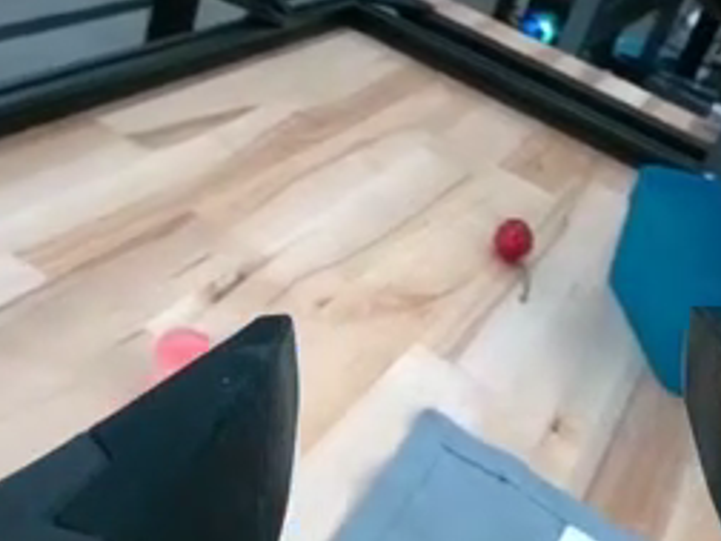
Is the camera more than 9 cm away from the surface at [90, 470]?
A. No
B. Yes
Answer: A
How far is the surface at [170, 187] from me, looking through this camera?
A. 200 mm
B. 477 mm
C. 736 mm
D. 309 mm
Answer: B
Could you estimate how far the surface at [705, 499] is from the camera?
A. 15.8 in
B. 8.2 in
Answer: A
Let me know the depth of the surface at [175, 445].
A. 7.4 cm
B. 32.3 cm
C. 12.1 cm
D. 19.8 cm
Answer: A
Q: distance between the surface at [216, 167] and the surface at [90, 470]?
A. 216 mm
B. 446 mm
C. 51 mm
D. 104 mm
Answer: B
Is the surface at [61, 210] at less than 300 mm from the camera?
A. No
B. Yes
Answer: A
